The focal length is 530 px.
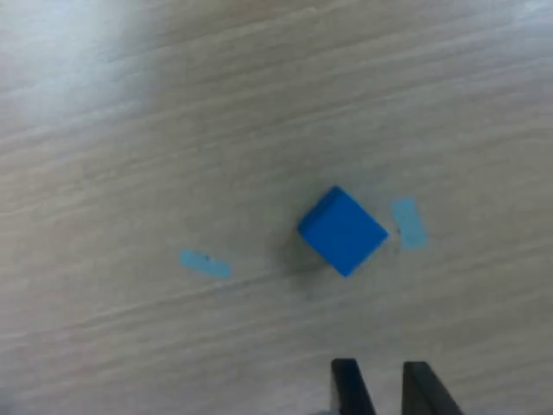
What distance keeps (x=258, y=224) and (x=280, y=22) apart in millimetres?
85

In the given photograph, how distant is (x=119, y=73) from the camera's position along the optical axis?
218mm

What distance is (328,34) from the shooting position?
218 mm

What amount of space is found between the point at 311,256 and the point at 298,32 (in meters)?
0.096

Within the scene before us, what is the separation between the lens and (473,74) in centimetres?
22.3

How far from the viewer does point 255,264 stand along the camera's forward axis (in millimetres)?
236

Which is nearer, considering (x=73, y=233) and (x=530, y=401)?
(x=73, y=233)

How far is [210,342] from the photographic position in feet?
0.794

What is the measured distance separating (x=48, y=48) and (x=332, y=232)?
13.6cm

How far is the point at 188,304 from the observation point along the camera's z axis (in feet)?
0.781

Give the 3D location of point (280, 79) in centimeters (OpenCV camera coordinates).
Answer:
(0.2, -5.4, 22.1)

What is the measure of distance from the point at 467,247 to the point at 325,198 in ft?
0.226

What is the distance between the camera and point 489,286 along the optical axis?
24.2 cm

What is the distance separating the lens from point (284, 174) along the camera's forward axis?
228 millimetres

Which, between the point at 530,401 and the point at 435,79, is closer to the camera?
the point at 435,79

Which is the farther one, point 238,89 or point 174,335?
point 174,335

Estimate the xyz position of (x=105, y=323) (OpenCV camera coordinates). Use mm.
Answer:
(-76, 51, 238)

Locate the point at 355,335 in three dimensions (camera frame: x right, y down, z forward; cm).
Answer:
(3.7, 5.8, 24.4)

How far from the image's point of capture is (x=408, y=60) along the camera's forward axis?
0.726ft

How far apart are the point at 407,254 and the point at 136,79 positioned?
0.139m

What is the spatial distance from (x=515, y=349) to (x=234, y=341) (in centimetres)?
13.1
